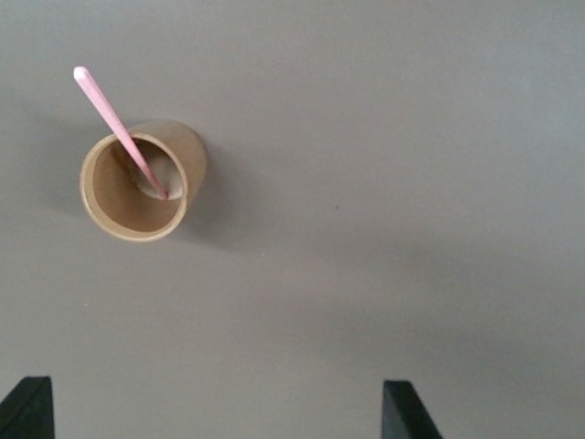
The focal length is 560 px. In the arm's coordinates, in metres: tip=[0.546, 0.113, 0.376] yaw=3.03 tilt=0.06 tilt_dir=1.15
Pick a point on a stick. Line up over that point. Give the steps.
Stick: pixel (122, 131)
Where the gripper would land: (252, 183)
Gap right in the image ≈ -0.083 m
Gap up in the image ≈ 0.061 m
Image right, in the arm's axes = (cos(yaw), sin(yaw)) = (cos(3.03), sin(3.03)) = (-0.994, 0.111)
Image up, in the arm's axes = (-sin(yaw), cos(yaw)) = (-0.111, -0.994)
Move = gap right × image right + gap up × image up = -0.083 × (-0.994, 0.111) + 0.061 × (-0.111, -0.994) = (0.076, -0.070) m
New position = tip + move = (0.546, 0.113) + (0.076, -0.070) = (0.622, 0.043) m
Distance to move = √(0.076² + (-0.070)²) = 0.103 m
Lined up already (within 0.02 m)? 0.103 ≥ 0.02, so no
